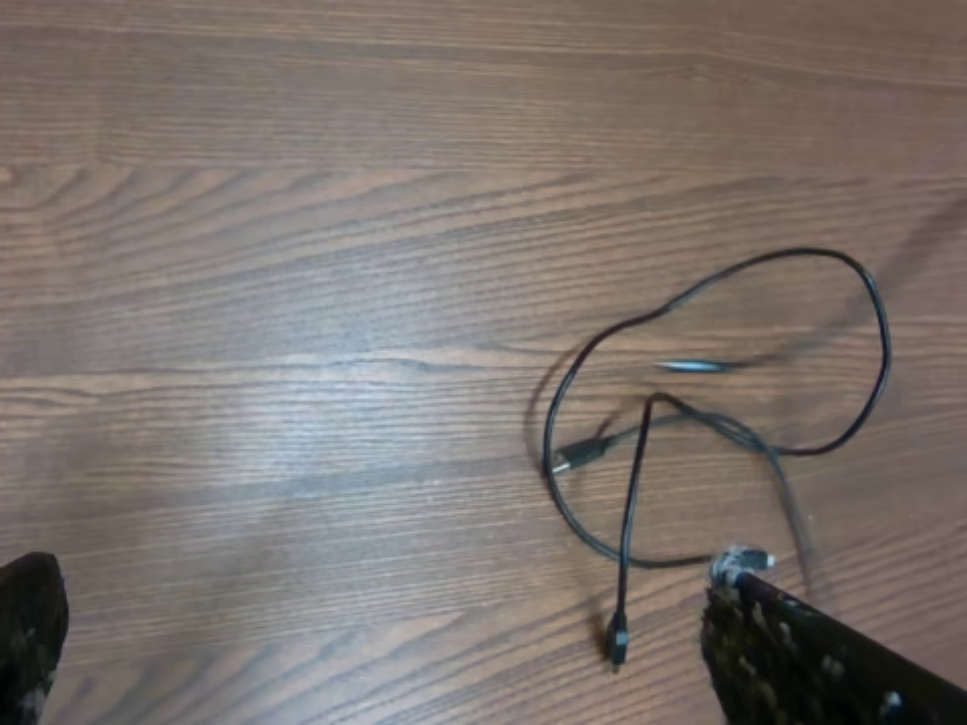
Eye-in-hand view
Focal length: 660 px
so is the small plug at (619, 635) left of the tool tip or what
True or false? false
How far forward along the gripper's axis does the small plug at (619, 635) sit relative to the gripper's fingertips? 23 cm
